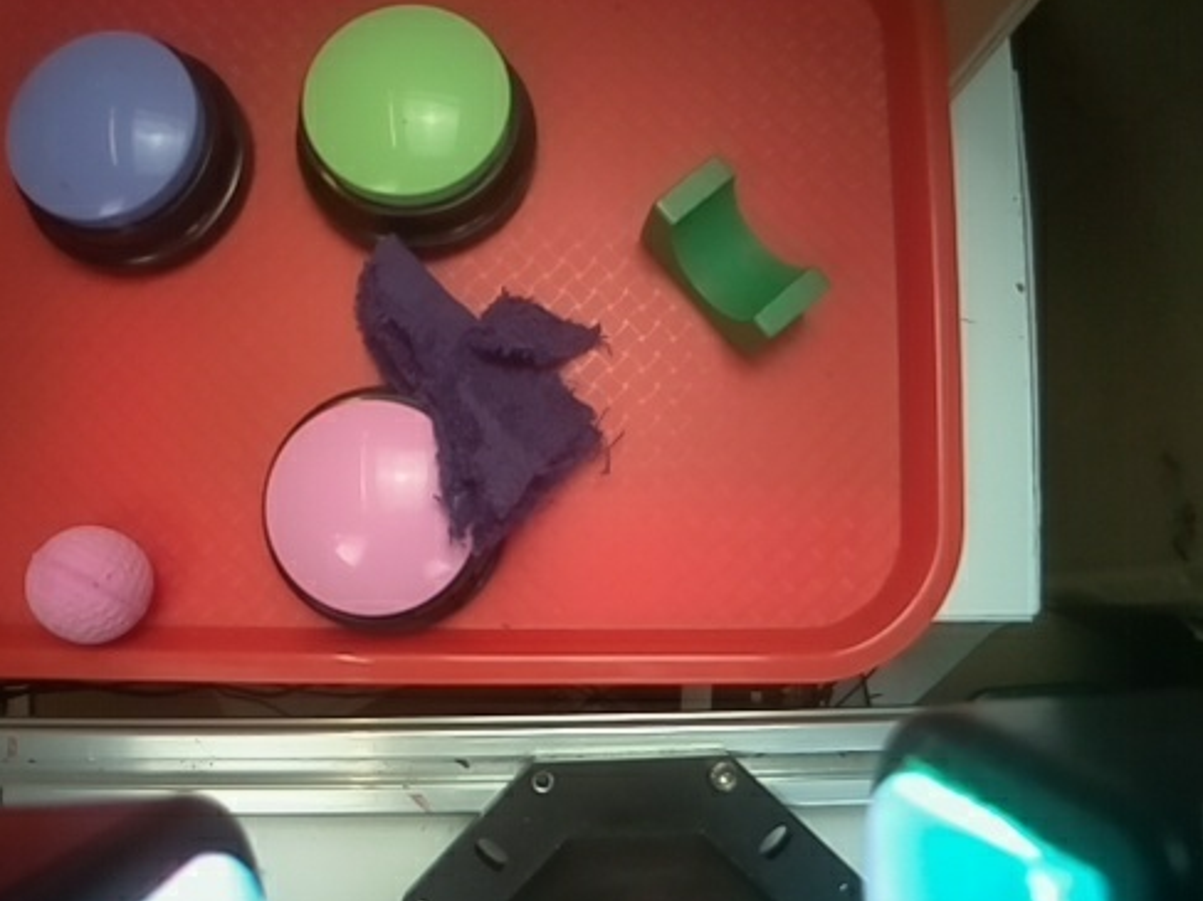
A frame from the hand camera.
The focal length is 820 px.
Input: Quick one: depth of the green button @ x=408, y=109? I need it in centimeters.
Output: 26.2 centimeters
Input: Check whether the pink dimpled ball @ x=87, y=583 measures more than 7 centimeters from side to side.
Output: nope
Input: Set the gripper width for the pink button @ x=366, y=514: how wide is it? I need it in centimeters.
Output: 5.9 centimeters
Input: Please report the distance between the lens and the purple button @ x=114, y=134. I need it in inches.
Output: 10.2 inches
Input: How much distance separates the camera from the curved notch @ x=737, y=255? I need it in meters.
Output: 0.288 meters
